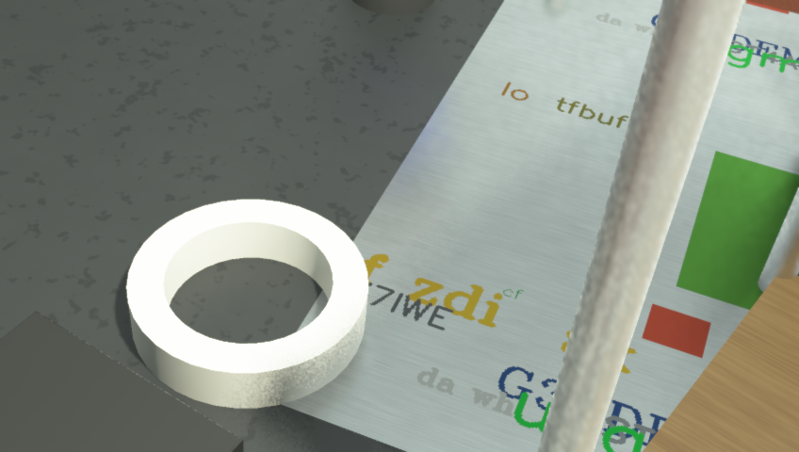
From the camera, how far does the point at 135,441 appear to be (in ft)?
1.305

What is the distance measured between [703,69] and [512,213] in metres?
0.358

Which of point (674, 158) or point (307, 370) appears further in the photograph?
point (307, 370)

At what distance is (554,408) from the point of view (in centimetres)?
31.3

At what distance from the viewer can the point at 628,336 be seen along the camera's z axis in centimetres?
28.7

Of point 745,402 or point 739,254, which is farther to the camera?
point 739,254

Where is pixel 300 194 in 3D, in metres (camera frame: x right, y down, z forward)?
(-0.052, -0.016, 0.582)

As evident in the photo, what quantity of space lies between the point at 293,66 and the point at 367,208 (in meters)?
0.130

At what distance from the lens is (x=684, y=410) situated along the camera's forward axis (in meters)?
0.480

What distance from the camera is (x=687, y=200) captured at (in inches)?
23.73

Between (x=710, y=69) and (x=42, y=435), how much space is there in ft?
0.905

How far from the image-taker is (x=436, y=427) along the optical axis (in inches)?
18.91

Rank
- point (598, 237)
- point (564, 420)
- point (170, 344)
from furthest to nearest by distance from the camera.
1. point (170, 344)
2. point (564, 420)
3. point (598, 237)

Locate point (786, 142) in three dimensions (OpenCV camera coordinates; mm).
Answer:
(224, -48, 647)

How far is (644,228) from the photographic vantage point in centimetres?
25.8

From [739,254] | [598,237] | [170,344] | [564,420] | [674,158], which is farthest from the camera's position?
[739,254]

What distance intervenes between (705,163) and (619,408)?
0.191 m

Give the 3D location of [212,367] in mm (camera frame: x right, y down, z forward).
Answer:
(-78, 59, 464)

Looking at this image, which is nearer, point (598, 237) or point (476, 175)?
point (598, 237)

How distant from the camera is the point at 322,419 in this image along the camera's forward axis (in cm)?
47.8

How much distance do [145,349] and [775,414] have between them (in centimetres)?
27.4

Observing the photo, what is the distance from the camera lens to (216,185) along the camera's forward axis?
58.2 cm

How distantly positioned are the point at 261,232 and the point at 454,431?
0.445 feet
